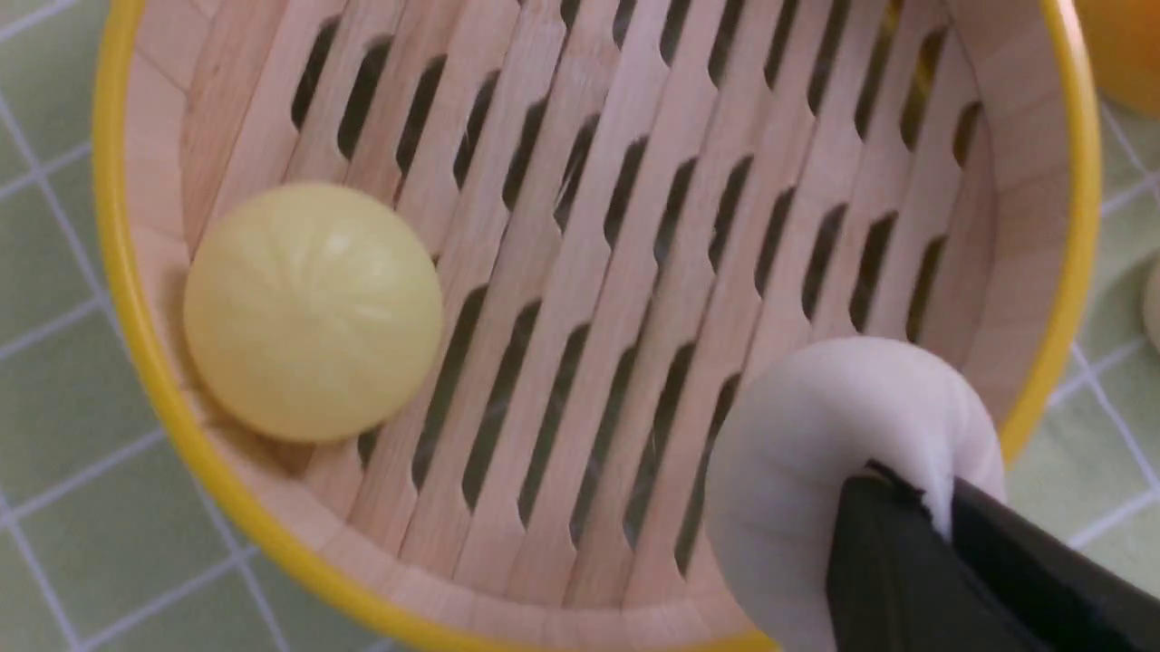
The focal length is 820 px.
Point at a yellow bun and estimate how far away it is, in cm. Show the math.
Location: (312, 288)
Opposite edges: (252, 198), (372, 425)
Size in the image = sqrt((372 - 252)^2 + (425 - 198)^2) = 257 px
True size: about 5.7 cm
Depth = focal length * true size / size in the image = 820 * 5.7 / 257 = 18.2 cm
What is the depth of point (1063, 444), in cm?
24.9
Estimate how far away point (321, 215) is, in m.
0.180
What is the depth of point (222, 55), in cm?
20.6
